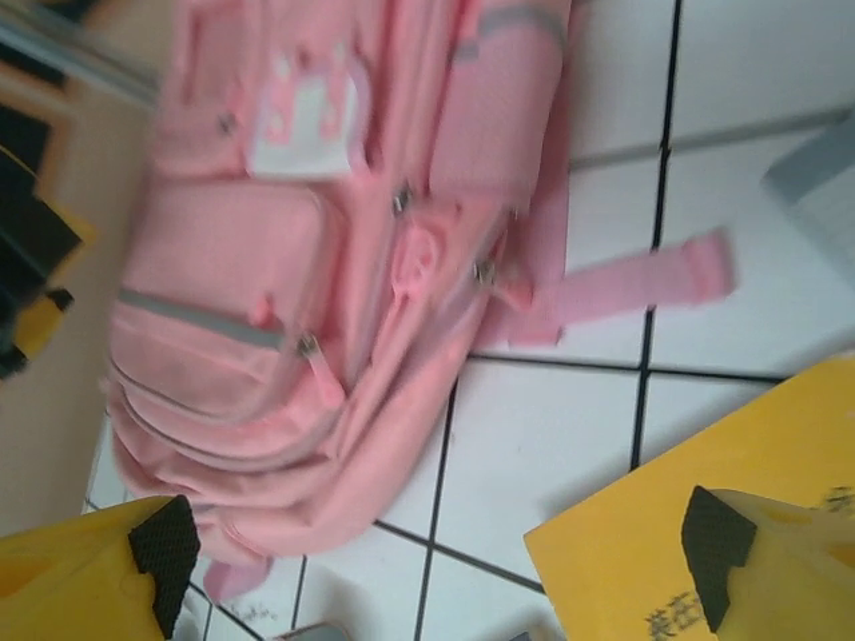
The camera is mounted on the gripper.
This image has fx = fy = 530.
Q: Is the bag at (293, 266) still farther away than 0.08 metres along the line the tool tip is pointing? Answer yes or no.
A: yes
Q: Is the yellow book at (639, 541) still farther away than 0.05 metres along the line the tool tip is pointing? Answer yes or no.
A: yes
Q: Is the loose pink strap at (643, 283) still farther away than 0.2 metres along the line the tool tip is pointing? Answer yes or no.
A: no
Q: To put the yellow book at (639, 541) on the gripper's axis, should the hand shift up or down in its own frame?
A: down
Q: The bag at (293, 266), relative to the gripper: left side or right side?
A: left
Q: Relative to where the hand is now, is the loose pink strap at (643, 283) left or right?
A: right
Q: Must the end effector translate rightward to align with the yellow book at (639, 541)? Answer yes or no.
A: yes
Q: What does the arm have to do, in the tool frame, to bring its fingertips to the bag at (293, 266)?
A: left: 0.076 metres, down: 0.028 metres, forward: 0.206 metres
